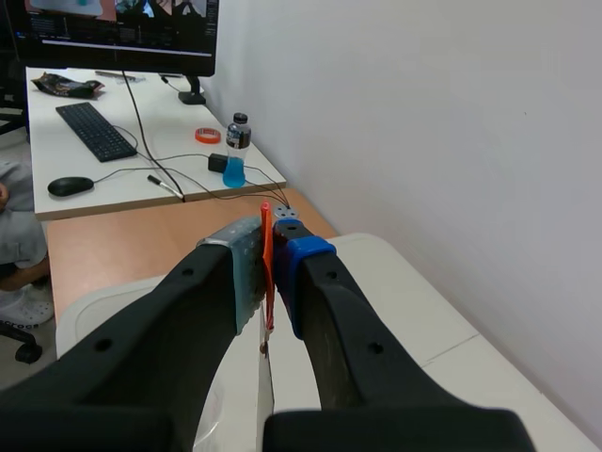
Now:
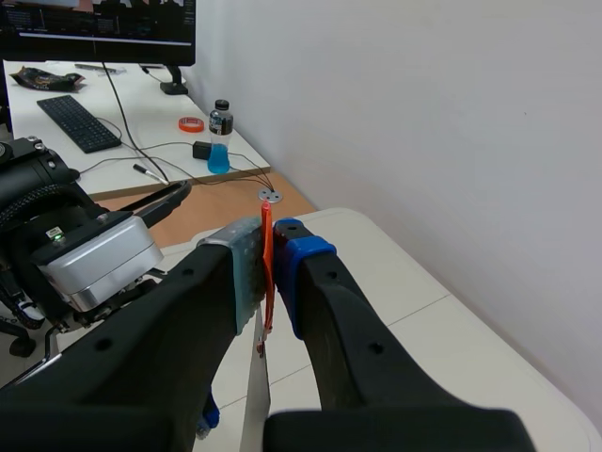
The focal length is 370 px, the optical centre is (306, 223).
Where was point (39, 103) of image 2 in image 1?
[57, 109]
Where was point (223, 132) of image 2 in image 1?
[240, 146]
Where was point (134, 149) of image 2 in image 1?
[149, 159]
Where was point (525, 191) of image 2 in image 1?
[564, 226]
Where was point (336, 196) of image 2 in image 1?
[354, 216]
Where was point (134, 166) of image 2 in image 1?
[148, 177]
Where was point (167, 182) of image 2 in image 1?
[182, 195]
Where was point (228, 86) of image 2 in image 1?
[246, 98]
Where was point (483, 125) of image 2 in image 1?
[519, 153]
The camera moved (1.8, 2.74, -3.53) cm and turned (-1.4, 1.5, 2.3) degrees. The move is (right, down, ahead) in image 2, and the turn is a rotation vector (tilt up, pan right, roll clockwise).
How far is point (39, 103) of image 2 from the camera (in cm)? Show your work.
Same point in image 1: (57, 109)
Lens distortion: small
Corrected for the turn = (57, 109) rotated by (1.4, -1.5, -2.3) degrees = (36, 107)
Disparity in y = 107 − 103 = 4 px, too small to triangulate
Depth ≈ 125.8 cm
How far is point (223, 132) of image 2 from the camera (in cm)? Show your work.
Same point in image 1: (240, 146)
Lens distortion: small
Corrected for the turn = (240, 146) rotated by (1.4, -1.5, -2.3) degrees = (226, 139)
Disparity in y = 139 − 132 = 7 px, too small to triangulate
Depth ≈ 106.7 cm
